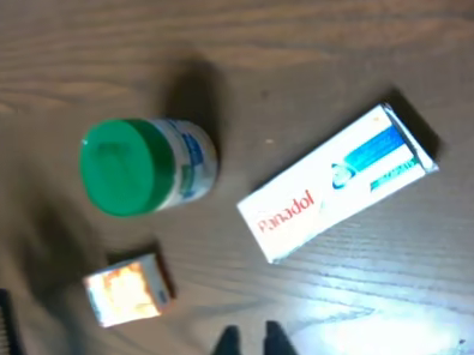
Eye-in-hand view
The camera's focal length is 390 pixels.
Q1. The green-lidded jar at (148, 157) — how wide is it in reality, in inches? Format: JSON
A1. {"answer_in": 2.4}

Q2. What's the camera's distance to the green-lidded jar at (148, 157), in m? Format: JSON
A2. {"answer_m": 0.245}

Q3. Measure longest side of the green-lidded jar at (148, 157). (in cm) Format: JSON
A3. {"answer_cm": 9.9}

